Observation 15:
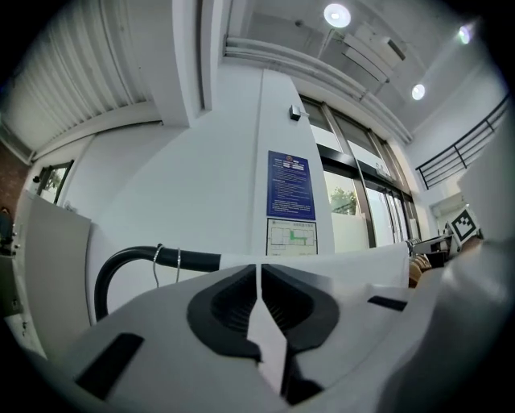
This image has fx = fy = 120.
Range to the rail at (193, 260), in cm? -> 12.6 centimetres.
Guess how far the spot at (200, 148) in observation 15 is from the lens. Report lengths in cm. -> 69.4 centimetres.
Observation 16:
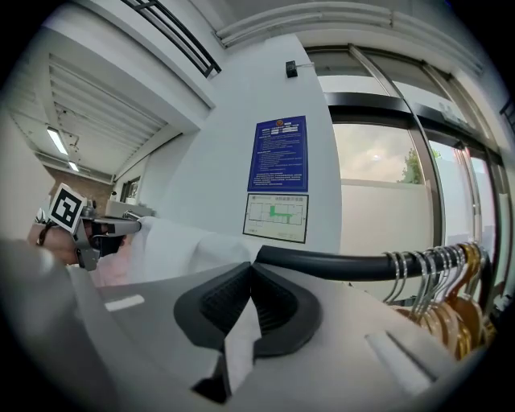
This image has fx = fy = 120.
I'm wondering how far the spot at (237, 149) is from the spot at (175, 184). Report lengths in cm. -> 64.7 centimetres.
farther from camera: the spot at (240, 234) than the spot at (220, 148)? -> No.
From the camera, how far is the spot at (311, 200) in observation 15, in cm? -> 70.4 centimetres.
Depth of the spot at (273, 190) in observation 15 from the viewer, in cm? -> 67.4 centimetres.
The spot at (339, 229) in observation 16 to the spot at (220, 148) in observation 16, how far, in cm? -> 83.3 centimetres.
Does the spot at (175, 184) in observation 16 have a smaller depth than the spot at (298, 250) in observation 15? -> No.
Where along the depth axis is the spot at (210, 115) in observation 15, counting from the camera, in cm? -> 82.0 centimetres.
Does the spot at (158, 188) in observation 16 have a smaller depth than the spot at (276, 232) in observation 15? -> No.
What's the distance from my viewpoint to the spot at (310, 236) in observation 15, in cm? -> 62.6 centimetres.
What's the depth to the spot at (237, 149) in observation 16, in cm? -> 71.1 centimetres.
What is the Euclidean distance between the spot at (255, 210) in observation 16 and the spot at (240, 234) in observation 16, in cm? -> 14.4 centimetres.
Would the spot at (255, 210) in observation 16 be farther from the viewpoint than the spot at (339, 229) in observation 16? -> Yes.
